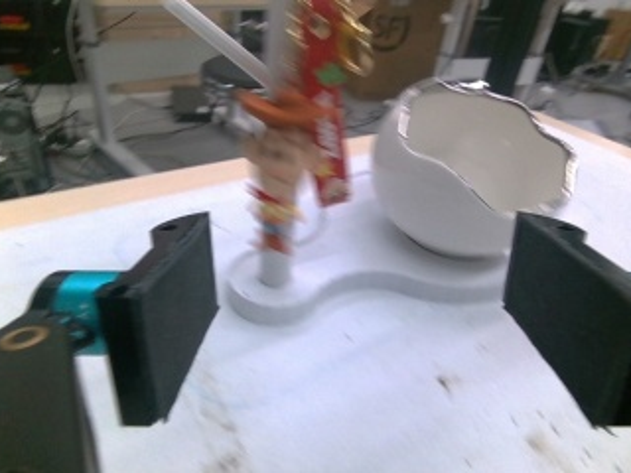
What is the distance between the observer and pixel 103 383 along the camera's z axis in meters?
0.210

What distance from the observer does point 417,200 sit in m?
0.265

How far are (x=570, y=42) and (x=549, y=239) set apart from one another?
13.949 ft

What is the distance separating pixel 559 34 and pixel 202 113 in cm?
305.1

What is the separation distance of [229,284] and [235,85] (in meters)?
0.887

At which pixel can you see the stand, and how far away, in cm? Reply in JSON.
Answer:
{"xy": [340, 286], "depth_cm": 27.6}

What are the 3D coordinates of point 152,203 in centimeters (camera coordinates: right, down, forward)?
(-12.9, -2.6, 34.1)

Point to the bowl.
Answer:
(466, 172)

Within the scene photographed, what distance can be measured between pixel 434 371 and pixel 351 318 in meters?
0.057

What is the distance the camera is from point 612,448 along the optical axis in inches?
8.21

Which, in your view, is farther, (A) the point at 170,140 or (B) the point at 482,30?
(B) the point at 482,30

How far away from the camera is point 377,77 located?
8.335ft

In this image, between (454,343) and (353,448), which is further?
(454,343)

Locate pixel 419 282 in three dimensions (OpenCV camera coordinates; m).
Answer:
(0.068, 0.030, 0.280)

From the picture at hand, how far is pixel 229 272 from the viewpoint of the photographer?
265 mm

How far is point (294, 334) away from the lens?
0.248m

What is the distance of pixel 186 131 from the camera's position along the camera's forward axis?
1966mm

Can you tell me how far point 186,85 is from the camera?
7.585 feet

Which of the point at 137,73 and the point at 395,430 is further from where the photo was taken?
the point at 137,73
